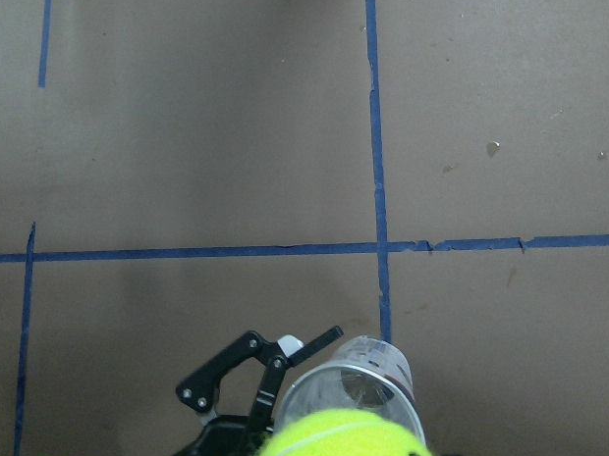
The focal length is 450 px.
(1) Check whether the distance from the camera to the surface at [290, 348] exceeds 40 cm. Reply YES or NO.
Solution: NO
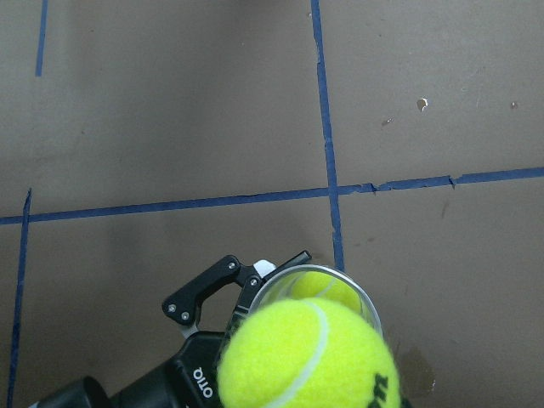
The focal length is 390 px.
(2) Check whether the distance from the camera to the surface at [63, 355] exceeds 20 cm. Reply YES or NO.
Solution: YES
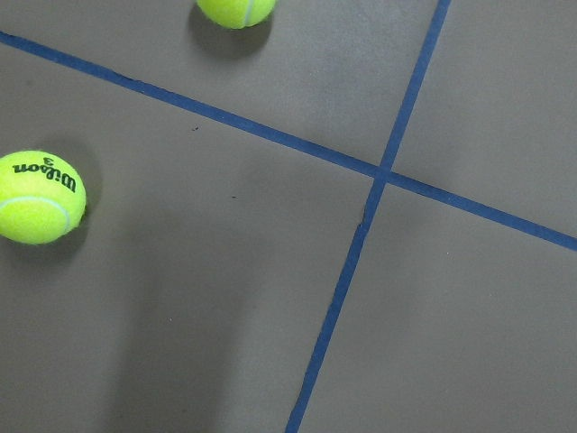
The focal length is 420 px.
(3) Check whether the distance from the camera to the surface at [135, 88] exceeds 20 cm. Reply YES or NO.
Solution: YES
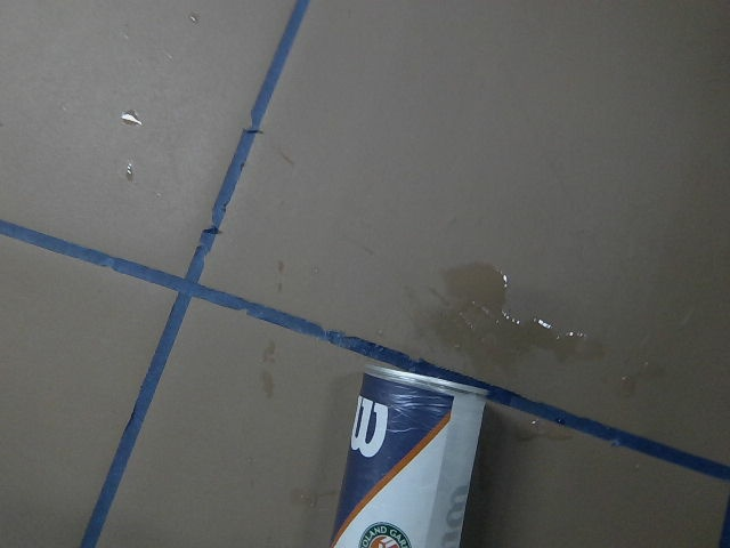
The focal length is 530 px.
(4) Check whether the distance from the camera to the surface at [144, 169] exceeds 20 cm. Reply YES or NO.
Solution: YES
